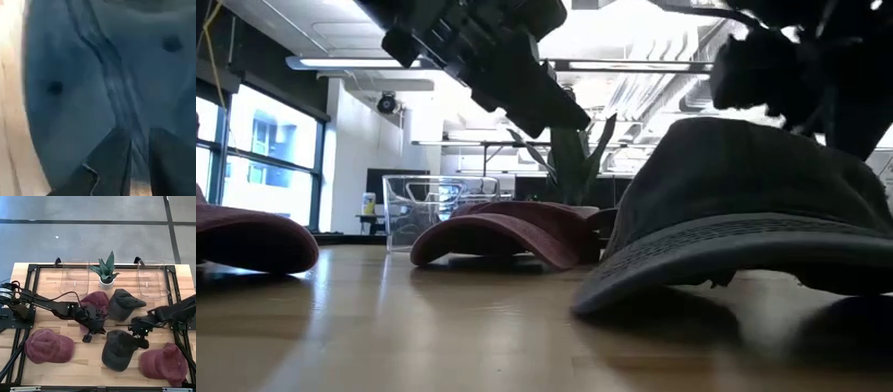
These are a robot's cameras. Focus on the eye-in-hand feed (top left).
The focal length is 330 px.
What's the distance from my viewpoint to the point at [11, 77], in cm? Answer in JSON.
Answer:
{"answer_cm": 25.5}
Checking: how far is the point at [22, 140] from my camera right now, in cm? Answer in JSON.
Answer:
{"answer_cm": 22.8}
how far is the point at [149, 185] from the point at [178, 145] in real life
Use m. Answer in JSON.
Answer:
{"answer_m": 0.136}
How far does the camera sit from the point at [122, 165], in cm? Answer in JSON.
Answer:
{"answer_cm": 7.7}
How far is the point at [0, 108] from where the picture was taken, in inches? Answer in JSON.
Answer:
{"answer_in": 9.5}
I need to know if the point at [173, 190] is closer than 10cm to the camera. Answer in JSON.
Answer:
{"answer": true}
